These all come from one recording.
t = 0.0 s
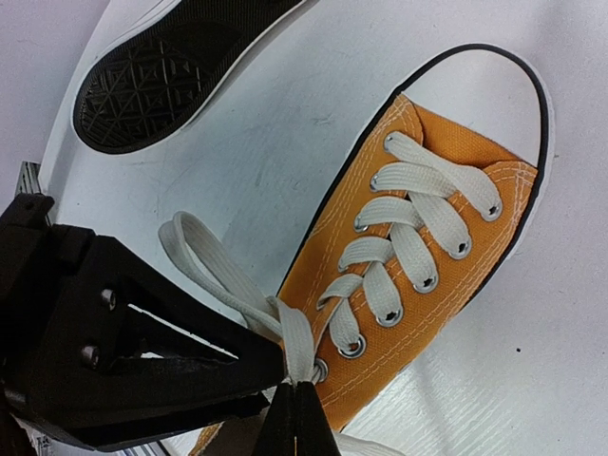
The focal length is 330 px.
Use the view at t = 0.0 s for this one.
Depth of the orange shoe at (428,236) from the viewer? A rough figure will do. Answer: 4 in
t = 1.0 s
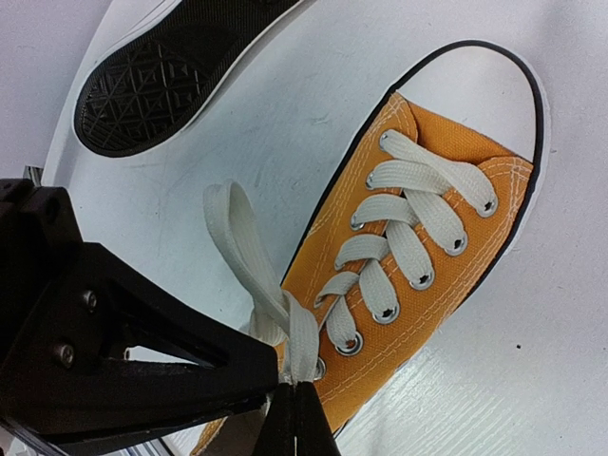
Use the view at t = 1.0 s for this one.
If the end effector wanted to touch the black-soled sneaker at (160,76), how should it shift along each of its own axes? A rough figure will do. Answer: 4 in left; 4 in up; 7 in forward
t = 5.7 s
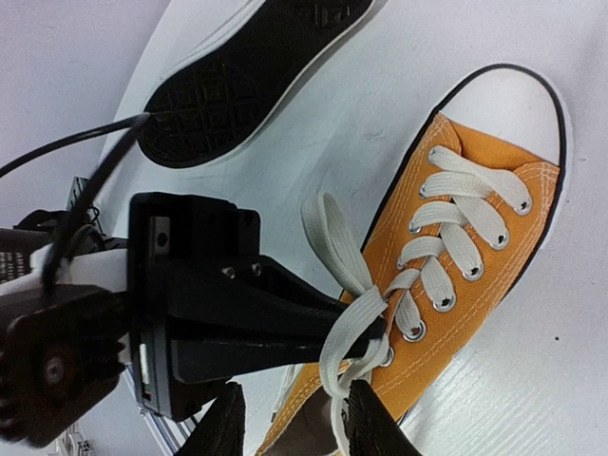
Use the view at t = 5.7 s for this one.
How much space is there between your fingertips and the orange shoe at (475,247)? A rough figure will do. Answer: 3 in
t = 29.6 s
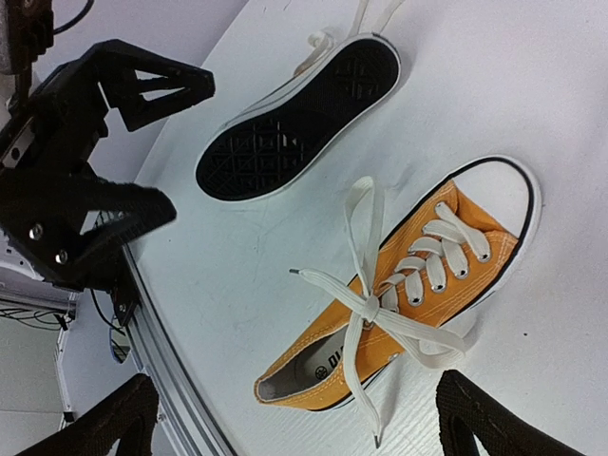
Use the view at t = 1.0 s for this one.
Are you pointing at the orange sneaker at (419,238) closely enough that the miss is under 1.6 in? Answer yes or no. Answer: no
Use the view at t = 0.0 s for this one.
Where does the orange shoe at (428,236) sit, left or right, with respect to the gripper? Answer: right
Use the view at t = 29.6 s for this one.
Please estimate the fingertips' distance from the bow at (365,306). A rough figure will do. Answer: 4 in
